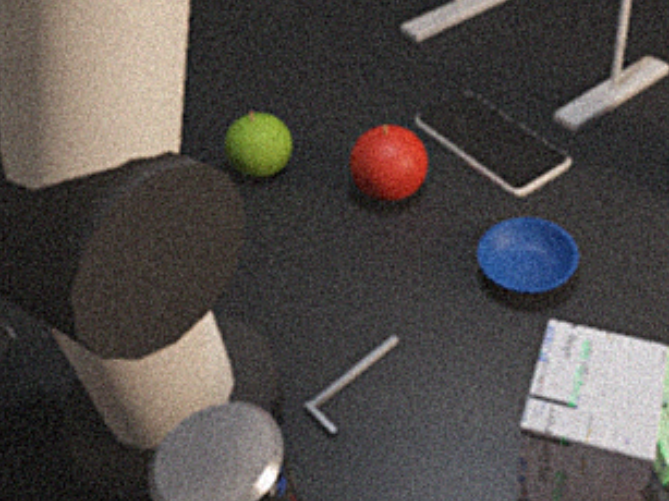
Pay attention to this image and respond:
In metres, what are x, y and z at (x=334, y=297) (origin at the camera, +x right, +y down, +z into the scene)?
(0.002, 0.037, 0.638)

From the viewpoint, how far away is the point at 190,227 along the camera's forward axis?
16.34 inches

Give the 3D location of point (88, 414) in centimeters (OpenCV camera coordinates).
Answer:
(-15.6, 10.5, 55.2)

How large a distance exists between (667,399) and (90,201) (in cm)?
37.5

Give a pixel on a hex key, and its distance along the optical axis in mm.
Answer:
[338, 384], 573 mm

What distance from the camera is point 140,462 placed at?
1.710 feet

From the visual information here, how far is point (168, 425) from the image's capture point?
1.677ft

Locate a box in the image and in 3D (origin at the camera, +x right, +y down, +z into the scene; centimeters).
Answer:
[587, 443], at (12.5, 9.6, 37.4)

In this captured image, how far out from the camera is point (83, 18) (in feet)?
1.153

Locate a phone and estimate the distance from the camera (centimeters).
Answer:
(493, 144), 73.4 centimeters

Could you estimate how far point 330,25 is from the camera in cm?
94.9

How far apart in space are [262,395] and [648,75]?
53.6 centimetres

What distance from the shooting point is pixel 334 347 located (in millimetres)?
603

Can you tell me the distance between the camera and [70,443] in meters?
0.539

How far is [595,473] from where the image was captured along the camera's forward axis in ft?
1.279
